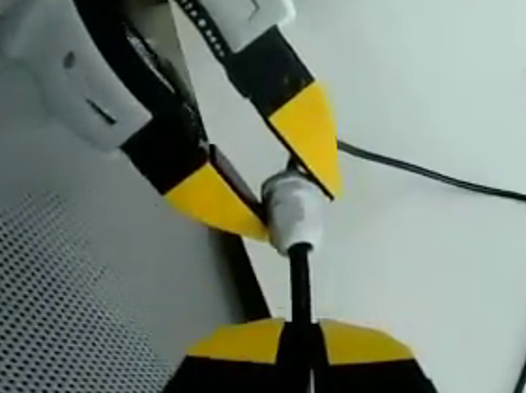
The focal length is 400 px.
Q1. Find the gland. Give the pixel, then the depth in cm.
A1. [292, 214], 14 cm

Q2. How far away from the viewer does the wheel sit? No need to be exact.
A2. Not found

